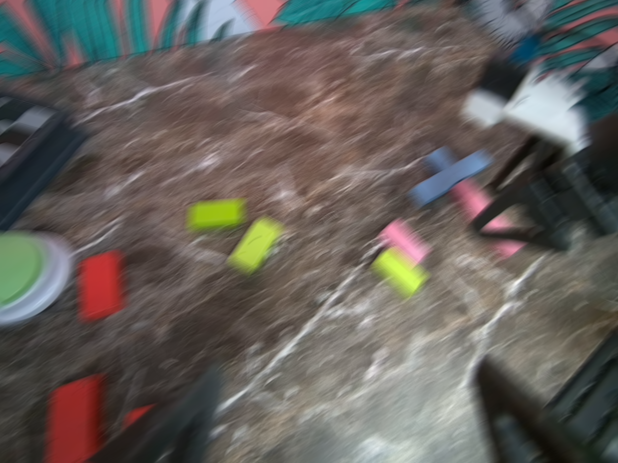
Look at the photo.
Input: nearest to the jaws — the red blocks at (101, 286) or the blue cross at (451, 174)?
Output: The red blocks
